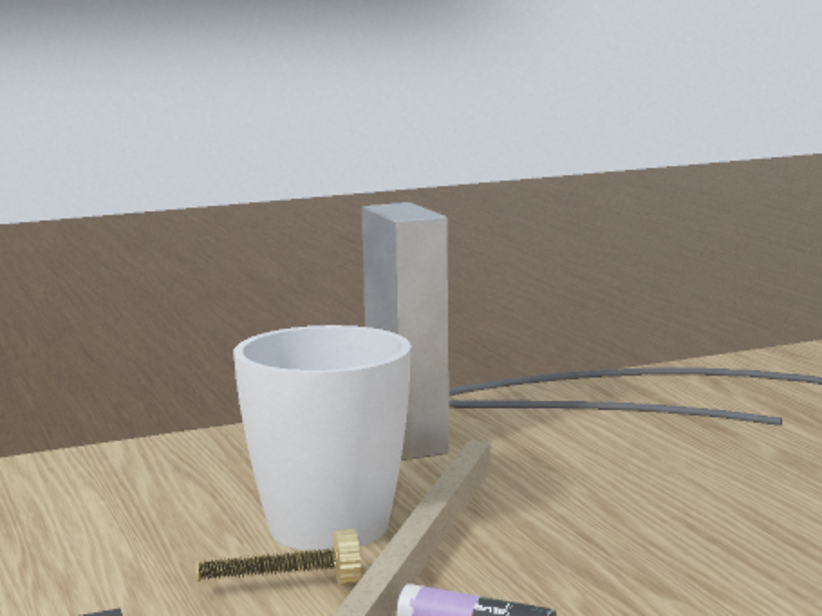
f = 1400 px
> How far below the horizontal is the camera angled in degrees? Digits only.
14
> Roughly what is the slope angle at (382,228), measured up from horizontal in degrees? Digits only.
89
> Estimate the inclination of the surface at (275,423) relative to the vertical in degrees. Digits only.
6
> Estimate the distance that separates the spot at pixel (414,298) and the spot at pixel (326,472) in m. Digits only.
0.116
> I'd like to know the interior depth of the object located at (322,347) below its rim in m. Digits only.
0.069
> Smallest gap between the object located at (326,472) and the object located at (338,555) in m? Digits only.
0.015
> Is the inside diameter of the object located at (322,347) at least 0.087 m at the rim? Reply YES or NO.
NO
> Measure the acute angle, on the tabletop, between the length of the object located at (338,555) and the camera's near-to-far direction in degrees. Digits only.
79
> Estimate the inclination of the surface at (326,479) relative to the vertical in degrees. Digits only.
9
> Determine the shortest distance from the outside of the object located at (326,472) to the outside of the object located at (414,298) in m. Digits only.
0.045
